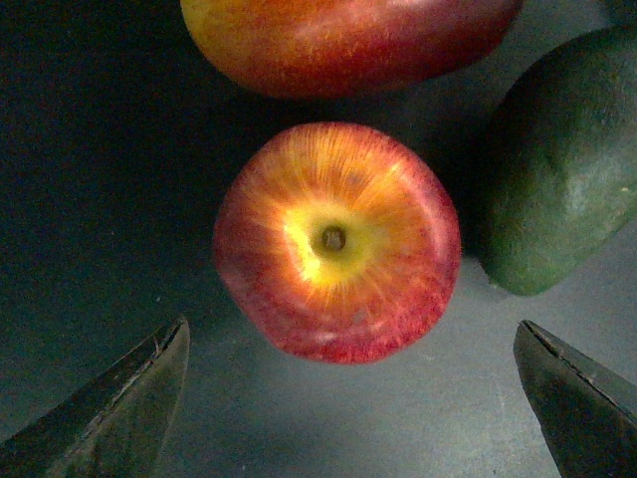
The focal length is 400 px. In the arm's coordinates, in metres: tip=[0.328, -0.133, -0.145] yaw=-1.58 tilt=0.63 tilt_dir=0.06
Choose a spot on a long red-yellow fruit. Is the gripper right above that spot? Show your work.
Long red-yellow fruit: pixel (348, 41)
Spot straight below the gripper: (348, 330)
Error right in the image ≈ -0.001 m
Error up in the image ≈ 0.078 m
Image right, in the arm's axes = (cos(yaw), sin(yaw)) = (cos(-1.58), sin(-1.58)) = (-0.009, -1.000)
Image up, in the arm's axes = (-sin(yaw), cos(yaw)) = (1.000, -0.009)
Move = error right × image right + error up × image up = -0.001 × (-0.009, -1.000) + 0.078 × (1.000, -0.009) = (0.078, 0.000) m
Target = tip + move = (0.328, -0.133) + (0.078, 0.000) = (0.406, -0.133) m
Distance to move = √(0.078² + 0.000²) = 0.078 m
Lined up (within 0.02 m)? 0.078 ≥ 0.02, so no
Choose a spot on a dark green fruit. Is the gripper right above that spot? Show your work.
Dark green fruit: pixel (562, 169)
Spot straight below the gripper: (348, 330)
Error right in the image ≈ 0.066 m
Error up in the image ≈ 0.048 m
Image right, in the arm's axes = (cos(yaw), sin(yaw)) = (cos(-1.58), sin(-1.58)) = (-0.009, -1.000)
Image up, in the arm's axes = (-sin(yaw), cos(yaw)) = (1.000, -0.009)
Move = error right × image right + error up × image up = 0.066 × (-0.009, -1.000) + 0.048 × (1.000, -0.009) = (0.047, -0.066) m
Target = tip + move = (0.328, -0.133) + (0.047, -0.066) = (0.375, -0.199) m
Distance to move = √(0.047² + (-0.066)²) = 0.081 m
Lined up (within 0.02 m)? 0.081 ≥ 0.02, so no
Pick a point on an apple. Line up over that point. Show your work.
Apple: pixel (337, 240)
Spot straight below the gripper: (348, 330)
Error right in the image ≈ -0.003 m
Error up in the image ≈ 0.024 m
Image right, in the arm's axes = (cos(yaw), sin(yaw)) = (cos(-1.58), sin(-1.58)) = (-0.009, -1.000)
Image up, in the arm's axes = (-sin(yaw), cos(yaw)) = (1.000, -0.009)
Move = error right × image right + error up × image up = -0.003 × (-0.009, -1.000) + 0.024 × (1.000, -0.009) = (0.024, 0.003) m
Target = tip + move = (0.328, -0.133) + (0.024, 0.003) = (0.352, -0.130) m
Distance to move = √(0.024² + 0.003²) = 0.024 m
Lined up already (within 0.02 m)? 0.024 ≥ 0.02, so no
